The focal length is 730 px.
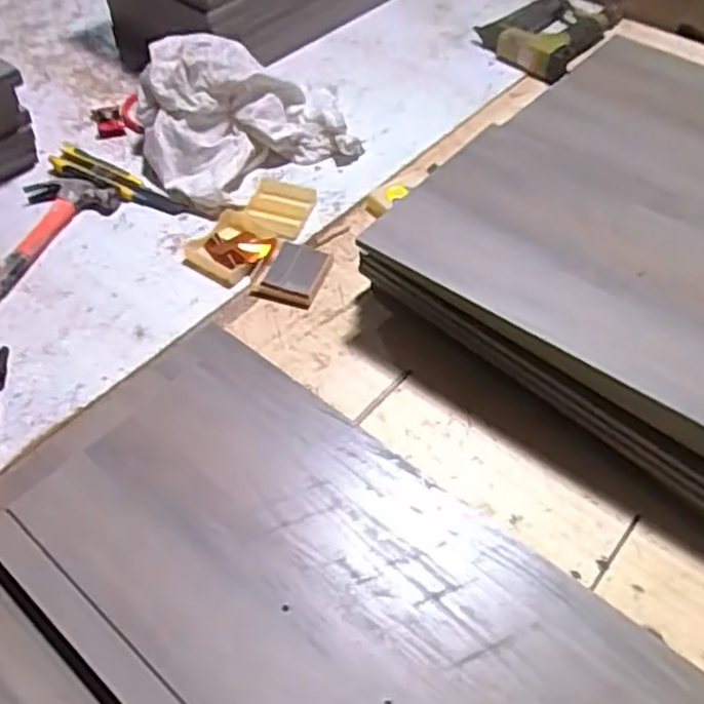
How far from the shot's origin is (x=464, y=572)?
0.55m

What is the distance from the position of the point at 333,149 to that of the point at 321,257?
17.8 cm

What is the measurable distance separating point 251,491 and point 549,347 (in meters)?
0.26

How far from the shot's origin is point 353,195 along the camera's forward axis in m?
0.85

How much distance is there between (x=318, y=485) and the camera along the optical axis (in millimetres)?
587

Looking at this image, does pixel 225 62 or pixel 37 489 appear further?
pixel 225 62

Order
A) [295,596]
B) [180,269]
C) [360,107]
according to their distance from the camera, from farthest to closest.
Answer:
1. [360,107]
2. [180,269]
3. [295,596]

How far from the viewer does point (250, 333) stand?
0.71 m

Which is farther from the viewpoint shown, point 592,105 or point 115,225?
point 592,105

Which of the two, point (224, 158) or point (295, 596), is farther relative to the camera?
point (224, 158)

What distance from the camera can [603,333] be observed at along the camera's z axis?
0.59m

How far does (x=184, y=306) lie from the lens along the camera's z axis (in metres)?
0.72

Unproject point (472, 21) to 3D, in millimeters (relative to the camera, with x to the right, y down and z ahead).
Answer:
(187, -513, 1134)

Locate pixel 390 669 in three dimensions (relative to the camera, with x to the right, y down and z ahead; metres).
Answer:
(0.026, 0.216, 0.498)

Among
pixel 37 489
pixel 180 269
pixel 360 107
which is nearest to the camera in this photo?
pixel 37 489

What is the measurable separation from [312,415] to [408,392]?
0.09 metres

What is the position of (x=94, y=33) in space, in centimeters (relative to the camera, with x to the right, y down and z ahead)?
(-34.5, -42.8, 98.2)

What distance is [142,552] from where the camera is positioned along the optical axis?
0.55 m

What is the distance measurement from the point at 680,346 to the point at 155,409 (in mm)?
434

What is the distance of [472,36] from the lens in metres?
1.07

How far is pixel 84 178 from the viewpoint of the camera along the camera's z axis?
80.9 cm

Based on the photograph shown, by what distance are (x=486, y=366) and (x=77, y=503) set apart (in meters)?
0.36

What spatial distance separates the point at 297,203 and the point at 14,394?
1.152ft
